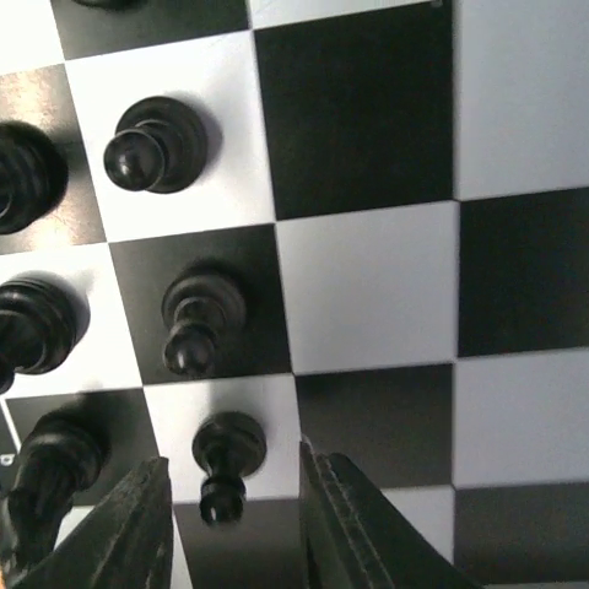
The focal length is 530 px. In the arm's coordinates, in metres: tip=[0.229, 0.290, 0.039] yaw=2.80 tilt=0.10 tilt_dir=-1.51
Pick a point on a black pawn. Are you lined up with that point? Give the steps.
Black pawn: pixel (231, 436)
Spot straight below the gripper: (248, 449)
Gap right in the picture: about -0.004 m
Gap up in the picture: about 0.002 m
Picture right, in the arm's axes = (cos(yaw), sin(yaw)) = (cos(2.80), sin(2.80)) = (-0.942, 0.335)
Picture up, in the arm's axes = (-sin(yaw), cos(yaw)) = (-0.335, -0.942)
Move = gap right * picture right + gap up * picture up = -0.004 * (-0.942, 0.335) + 0.002 * (-0.335, -0.942) = (0.003, -0.003) m
New position = tip + move = (0.229, 0.290) + (0.003, -0.003) = (0.232, 0.287) m
Length of the move = sqrt(0.003^2 + (-0.003)^2) = 0.004 m
Lined up (within 0.02 m)? 0.004 < 0.02, so yes
